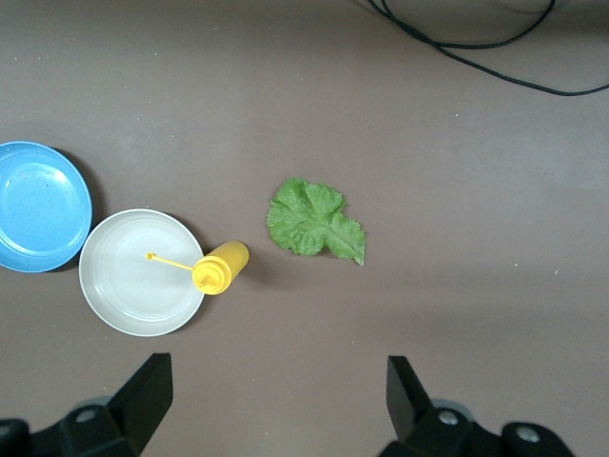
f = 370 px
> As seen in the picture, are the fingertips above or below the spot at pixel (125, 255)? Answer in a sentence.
In the picture, the fingertips are below the spot at pixel (125, 255).
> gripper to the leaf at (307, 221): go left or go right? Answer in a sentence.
To center on the leaf at (307, 221), the arm must translate right.
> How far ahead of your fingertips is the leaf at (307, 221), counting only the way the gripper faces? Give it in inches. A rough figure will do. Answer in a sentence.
The fingertips would come level with the leaf at (307, 221) after a forward move of 16 inches.
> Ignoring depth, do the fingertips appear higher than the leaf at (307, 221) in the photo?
No.
